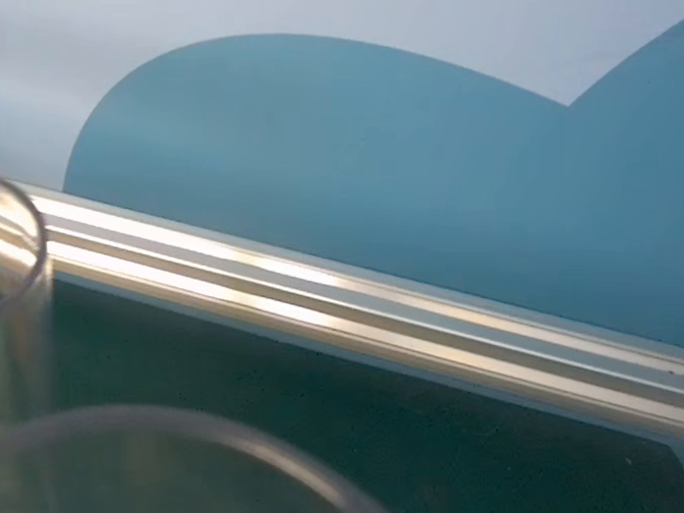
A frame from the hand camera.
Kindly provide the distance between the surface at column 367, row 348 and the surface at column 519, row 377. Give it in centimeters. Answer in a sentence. In the real scene, the surface at column 367, row 348 and the surface at column 519, row 377 are separated by 7.4 centimeters, point to point.
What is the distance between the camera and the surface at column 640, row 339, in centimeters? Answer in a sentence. The distance from the camera to the surface at column 640, row 339 is 42.0 centimeters.
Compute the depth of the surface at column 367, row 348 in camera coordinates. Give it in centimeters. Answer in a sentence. In camera coordinates, the surface at column 367, row 348 has a depth of 39.7 centimeters.
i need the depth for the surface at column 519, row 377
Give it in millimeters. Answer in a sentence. Looking through the camera, the surface at column 519, row 377 is about 402 millimeters away.
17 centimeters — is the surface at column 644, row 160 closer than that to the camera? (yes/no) No.
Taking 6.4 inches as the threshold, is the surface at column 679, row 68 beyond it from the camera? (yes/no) Yes.
